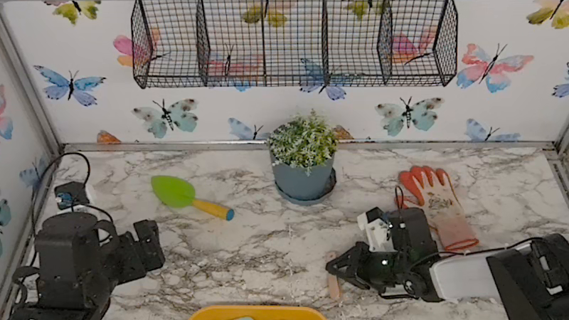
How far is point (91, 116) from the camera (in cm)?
121.0
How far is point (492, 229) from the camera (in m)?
1.090
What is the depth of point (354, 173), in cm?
118.8
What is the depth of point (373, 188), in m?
1.160
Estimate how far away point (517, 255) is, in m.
0.601
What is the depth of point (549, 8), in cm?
102.6
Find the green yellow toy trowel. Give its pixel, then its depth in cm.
(176, 191), 116.1 cm
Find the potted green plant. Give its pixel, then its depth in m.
(303, 148), 1.010 m
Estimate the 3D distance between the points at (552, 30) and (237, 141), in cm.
70.3
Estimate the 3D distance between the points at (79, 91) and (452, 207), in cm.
83.2
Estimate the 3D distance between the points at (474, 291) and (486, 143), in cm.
66.1
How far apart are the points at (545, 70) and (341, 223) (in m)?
0.542
